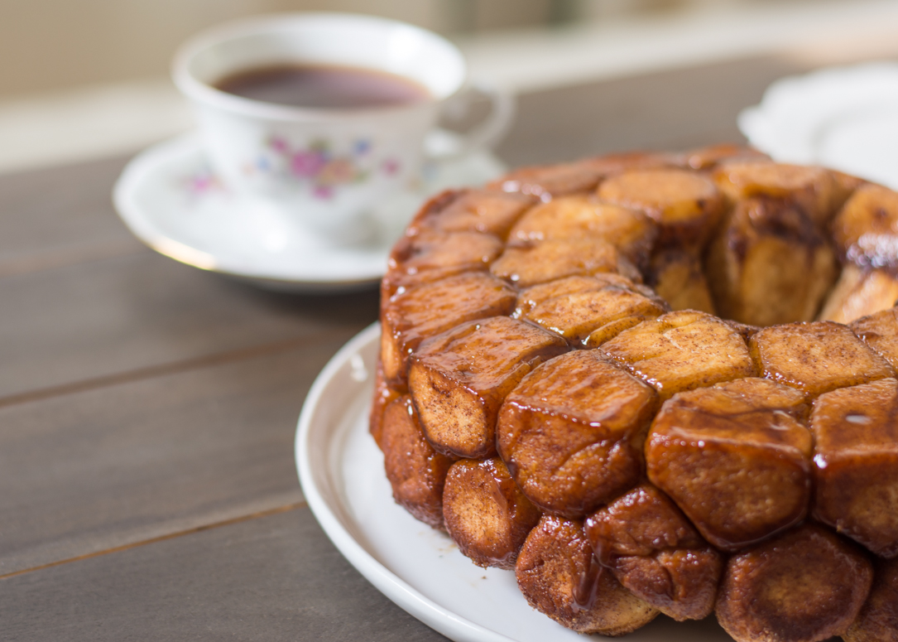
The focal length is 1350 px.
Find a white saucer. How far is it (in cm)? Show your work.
Pixel: (259, 229)
Endpoints: (118, 212), (498, 175)
Apparent size = sqrt((498 - 118)**2 + (212 - 175)**2) = 382 px
Physical size ~ 13.7 cm
Depth = focal length * physical size / apparent size = 1350 * 13.7 / 382 = 48.4 cm
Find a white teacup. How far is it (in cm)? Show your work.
Pixel: (326, 140)
Endpoints: (191, 103), (504, 127)
Apparent size = sqrt((504 - 191)**2 + (127 - 103)**2) = 314 px
Physical size ~ 10.9 cm
Depth = focal length * physical size / apparent size = 1350 * 10.9 / 314 = 46.9 cm
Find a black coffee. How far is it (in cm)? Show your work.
Pixel: (324, 86)
Endpoints: (217, 83), (429, 94)
Apparent size = sqrt((429 - 217)**2 + (94 - 83)**2) = 212 px
Physical size ~ 7.8 cm
Depth = focal length * physical size / apparent size = 1350 * 7.8 / 212 = 49.7 cm
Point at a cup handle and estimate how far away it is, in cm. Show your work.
Pixel: (479, 132)
Endpoints: (428, 158), (509, 93)
Apparent size = sqrt((509 - 428)**2 + (158 - 93)**2) = 104 px
Physical size ~ 4.1 cm
Depth = focal length * physical size / apparent size = 1350 * 4.1 / 104 = 53.2 cm
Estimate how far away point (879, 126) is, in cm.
49.2
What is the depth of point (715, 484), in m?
0.298
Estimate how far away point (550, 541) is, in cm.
31.6
